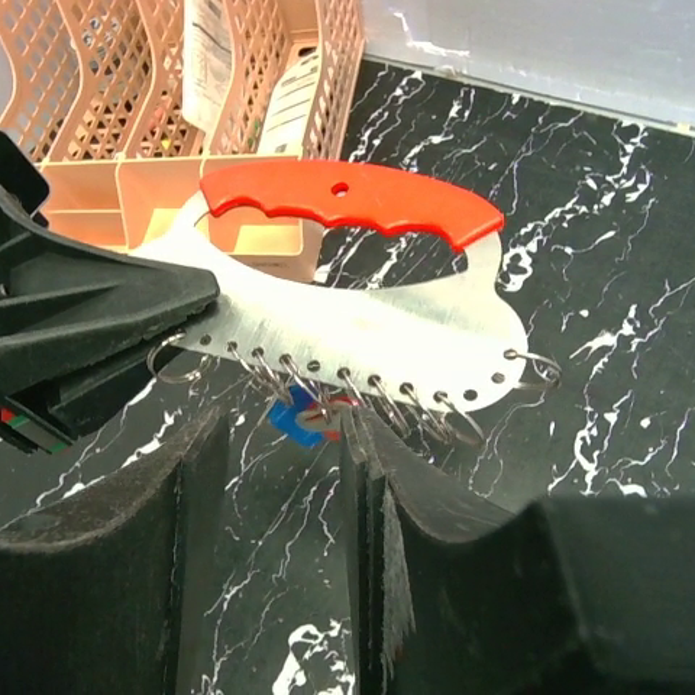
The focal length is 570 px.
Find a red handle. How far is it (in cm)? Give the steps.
Position in the image: (391, 201)
Edge pixels: (202, 177), (502, 219)
Size in pixels = √((502 − 202)² + (219 − 177)²) = 303 px
Actual size ≈ 11.5 cm
Depth = focal length × actual size / size in pixels = 570 × 11.5 / 303 = 21.6 cm
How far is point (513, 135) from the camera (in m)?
0.51
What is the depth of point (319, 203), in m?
0.20
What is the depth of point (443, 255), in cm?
47.3
